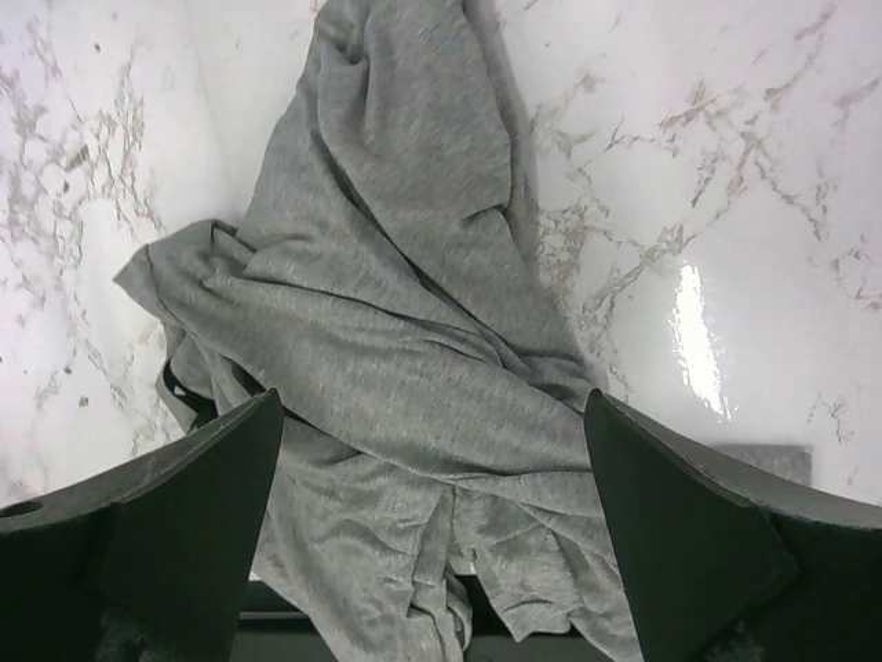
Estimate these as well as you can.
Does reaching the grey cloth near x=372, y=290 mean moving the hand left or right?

Left

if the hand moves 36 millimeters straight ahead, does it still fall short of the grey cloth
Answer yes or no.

Yes

